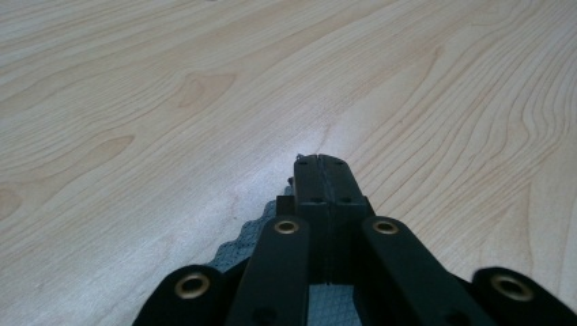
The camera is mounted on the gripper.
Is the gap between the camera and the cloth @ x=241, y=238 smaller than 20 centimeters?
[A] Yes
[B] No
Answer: A
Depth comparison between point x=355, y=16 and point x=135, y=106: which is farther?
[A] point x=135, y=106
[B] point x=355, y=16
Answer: B
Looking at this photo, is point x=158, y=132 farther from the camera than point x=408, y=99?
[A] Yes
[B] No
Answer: B
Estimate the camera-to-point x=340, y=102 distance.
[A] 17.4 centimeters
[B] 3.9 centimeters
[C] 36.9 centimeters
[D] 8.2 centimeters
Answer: A
